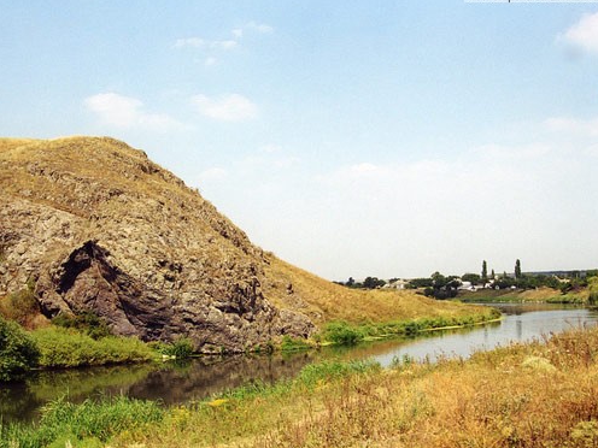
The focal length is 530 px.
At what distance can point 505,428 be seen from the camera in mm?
8643

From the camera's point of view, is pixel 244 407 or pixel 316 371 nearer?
pixel 244 407

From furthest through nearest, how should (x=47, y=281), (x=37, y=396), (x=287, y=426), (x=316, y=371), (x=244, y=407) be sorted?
(x=47, y=281), (x=37, y=396), (x=316, y=371), (x=244, y=407), (x=287, y=426)

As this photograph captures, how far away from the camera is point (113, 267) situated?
5072 centimetres

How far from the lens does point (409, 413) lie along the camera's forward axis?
37.4ft

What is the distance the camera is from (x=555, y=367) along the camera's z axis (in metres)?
13.9

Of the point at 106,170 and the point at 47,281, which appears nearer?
the point at 47,281

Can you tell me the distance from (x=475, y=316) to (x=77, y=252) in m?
56.2

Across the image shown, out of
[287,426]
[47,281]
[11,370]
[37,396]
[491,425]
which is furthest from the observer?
[47,281]

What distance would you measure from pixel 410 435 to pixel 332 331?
4994 centimetres

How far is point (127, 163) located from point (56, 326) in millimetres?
37023

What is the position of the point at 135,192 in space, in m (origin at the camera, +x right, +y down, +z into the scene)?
(-20.12, -3.92, 65.01)

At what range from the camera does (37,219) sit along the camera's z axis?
5729 centimetres

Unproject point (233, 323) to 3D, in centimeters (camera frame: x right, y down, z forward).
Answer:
(-647, 978, 5218)

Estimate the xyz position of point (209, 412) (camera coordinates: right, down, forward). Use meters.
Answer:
(-2.73, 5.72, 16.06)

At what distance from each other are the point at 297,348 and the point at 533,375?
41948mm

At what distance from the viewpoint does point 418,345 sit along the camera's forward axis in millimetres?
49983

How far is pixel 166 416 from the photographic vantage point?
16.6 m

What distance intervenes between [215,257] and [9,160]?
32466 mm

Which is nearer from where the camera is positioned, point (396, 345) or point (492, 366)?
point (492, 366)

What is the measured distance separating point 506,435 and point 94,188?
63.4 m

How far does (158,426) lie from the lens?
49.3 ft

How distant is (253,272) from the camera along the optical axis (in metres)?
60.9
